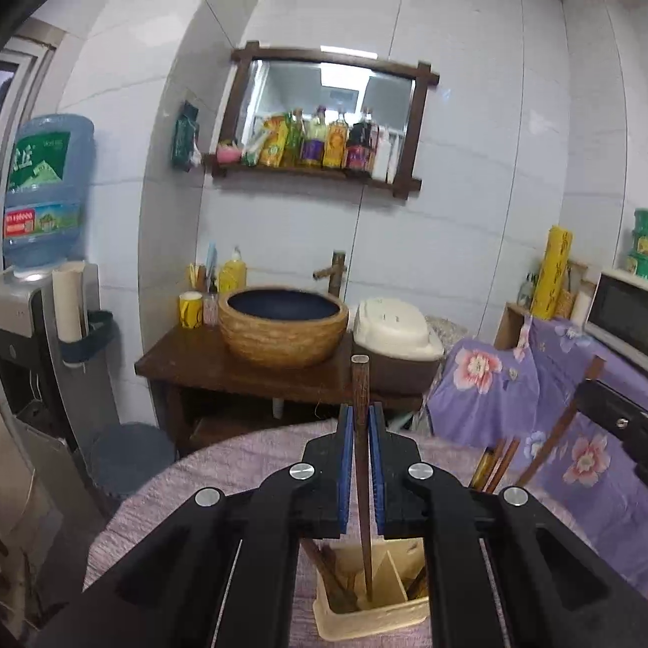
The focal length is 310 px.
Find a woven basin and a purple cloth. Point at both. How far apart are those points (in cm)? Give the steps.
Woven basin: pixel (278, 327), depth ≈ 71.0 cm
Purple cloth: pixel (491, 395), depth ≈ 77.2 cm
Gap in the image plane ≈ 58.2 cm
Depth gap = 77.2 - 71.0 = 6.2 cm
Total distance = √(gap in the image plane² + depth gap²) = √(58.2² + 6.2²) = 58.5 cm
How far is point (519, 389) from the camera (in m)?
0.824
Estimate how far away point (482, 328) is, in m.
1.275
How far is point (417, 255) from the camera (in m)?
1.129
